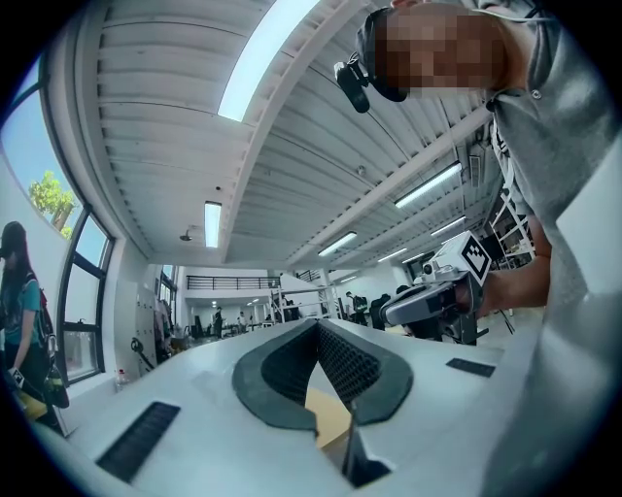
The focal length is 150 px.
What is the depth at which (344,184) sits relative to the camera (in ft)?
7.391

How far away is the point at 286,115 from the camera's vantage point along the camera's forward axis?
117.0cm

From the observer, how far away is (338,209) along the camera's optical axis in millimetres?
2815

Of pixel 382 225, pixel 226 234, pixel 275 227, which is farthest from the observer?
pixel 382 225

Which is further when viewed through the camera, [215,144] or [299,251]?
[299,251]

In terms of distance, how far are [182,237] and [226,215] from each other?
2.710ft

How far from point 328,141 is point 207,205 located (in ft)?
5.431

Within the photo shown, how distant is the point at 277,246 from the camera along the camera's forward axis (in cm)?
373.5

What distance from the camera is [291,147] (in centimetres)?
152.1

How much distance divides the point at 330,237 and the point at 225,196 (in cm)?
256.8

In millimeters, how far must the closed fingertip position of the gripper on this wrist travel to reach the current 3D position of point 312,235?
3506

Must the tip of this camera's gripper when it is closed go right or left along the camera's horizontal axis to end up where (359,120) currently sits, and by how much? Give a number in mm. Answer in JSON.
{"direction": "right", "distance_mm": 497}

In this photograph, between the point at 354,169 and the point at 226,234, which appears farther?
the point at 226,234

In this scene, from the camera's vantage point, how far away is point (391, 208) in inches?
121.07

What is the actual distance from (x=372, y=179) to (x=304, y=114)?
1.503 m

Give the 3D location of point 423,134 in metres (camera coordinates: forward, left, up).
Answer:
(1.469, -1.531, 1.602)

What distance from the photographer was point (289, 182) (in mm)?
2004

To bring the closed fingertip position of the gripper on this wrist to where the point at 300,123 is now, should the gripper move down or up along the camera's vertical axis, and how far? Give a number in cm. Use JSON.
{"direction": "up", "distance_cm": 137.7}

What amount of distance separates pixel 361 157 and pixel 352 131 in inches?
17.08

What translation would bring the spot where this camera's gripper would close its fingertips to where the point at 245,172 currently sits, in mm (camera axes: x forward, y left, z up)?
(1356, 795, 909)

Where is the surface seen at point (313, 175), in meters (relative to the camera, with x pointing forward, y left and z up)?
(1.977, 0.019, 1.041)

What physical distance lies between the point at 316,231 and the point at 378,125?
2.466 meters

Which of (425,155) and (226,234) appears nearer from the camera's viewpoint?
(425,155)

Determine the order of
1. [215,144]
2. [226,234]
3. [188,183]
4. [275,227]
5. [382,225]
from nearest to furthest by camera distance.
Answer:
[215,144] < [188,183] < [226,234] < [275,227] < [382,225]

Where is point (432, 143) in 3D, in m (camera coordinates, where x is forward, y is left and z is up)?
(1.580, -1.804, 1.598)

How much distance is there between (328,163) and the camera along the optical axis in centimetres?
183.1

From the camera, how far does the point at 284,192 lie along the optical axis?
7.119 ft
